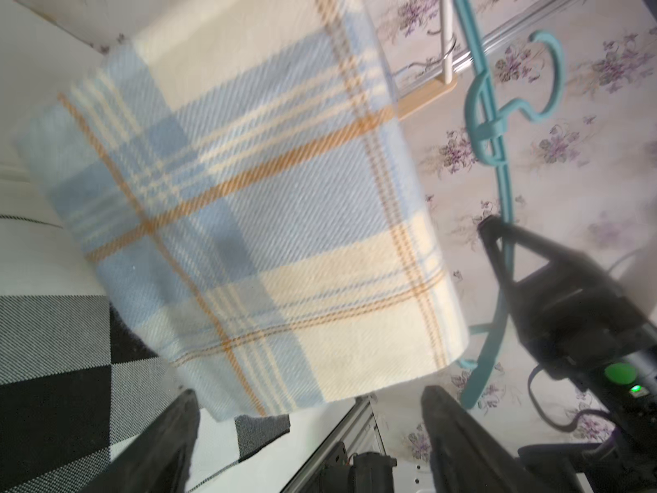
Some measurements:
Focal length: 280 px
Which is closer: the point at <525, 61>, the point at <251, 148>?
point at <251, 148>
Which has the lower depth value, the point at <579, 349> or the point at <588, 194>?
point at <579, 349>
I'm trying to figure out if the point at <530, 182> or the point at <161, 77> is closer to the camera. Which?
point at <161, 77>
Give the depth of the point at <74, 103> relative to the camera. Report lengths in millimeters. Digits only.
127
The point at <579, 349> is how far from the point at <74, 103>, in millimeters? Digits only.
325
